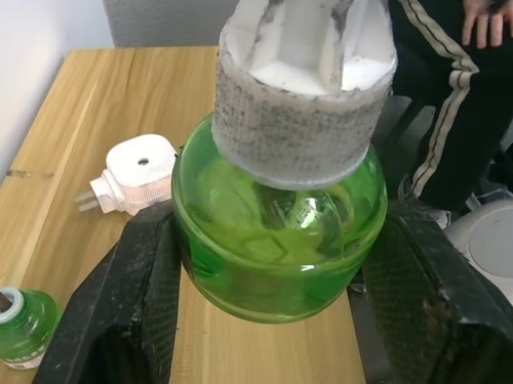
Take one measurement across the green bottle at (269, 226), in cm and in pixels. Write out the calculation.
Actual size ≈ 3.7 cm
Endpoints: (175, 208), (371, 246)
Size in pixels = √((371 − 175)² + (246 − 208)²) = 200 px
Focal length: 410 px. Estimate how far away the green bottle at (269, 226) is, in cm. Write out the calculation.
Distance = focal length × actual size ÷ size in pixels = 410 × 3.7 ÷ 200 = 7.6 cm
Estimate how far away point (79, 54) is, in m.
0.539
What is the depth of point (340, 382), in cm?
24.8
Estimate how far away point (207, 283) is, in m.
0.082
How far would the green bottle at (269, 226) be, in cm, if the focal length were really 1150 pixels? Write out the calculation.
Distance = focal length × actual size ÷ size in pixels = 1150 × 3.7 ÷ 200 = 21.3 cm
